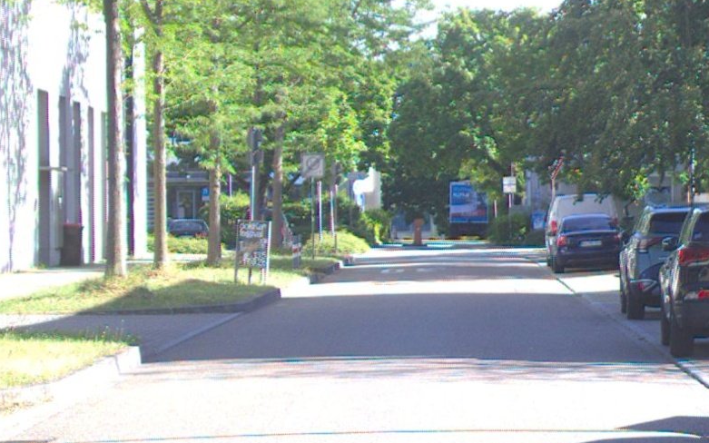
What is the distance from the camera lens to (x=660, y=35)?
72218mm

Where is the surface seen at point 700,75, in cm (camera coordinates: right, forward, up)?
(820, 7362, 344)

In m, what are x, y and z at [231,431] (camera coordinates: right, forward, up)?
(-0.86, 21.90, -1.46)

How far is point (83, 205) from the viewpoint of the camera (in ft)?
253

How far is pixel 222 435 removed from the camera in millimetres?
21712

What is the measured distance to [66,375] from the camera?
87.3ft

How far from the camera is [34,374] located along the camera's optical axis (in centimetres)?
2644

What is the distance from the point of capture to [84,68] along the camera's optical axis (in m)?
77.7

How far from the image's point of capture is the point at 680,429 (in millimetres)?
21805

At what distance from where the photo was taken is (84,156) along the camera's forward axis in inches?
3044

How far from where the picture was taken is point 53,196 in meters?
72.1
